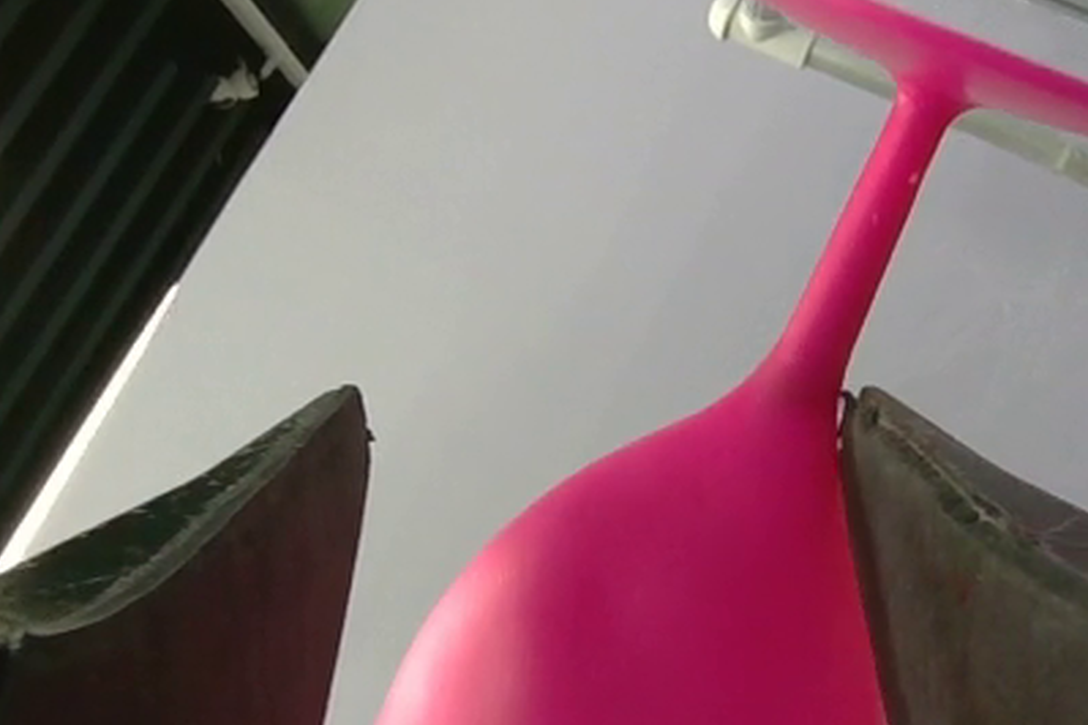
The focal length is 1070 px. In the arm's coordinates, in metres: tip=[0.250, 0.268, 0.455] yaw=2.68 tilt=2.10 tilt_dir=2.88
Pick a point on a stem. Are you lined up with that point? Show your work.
Stem: pixel (811, 355)
Where the gripper would land if lowered straight down: (686, 471)
Gap right in the image ≈ 0.020 m
Gap up in the image ≈ -0.010 m (measured parallel to the ground, though from here the point appears above the landing spot)
Image right, in the arm's axes = (cos(yaw), sin(yaw)) = (cos(2.68), sin(2.68)) = (-0.895, 0.445)
Image up, in the arm's axes = (-sin(yaw), cos(yaw)) = (-0.445, -0.895)
Move = gap right × image right + gap up × image up = 0.020 × (-0.895, 0.445) + (-0.010) × (-0.445, -0.895) = (-0.013, 0.018) m
Goal = tip + move = (0.250, 0.268) + (-0.013, 0.018) = (0.237, 0.286) m
Distance to move = √((-0.013)² + 0.018²) = 0.022 m
Lined up (within 0.02 m)? 0.022 ≥ 0.02, so no
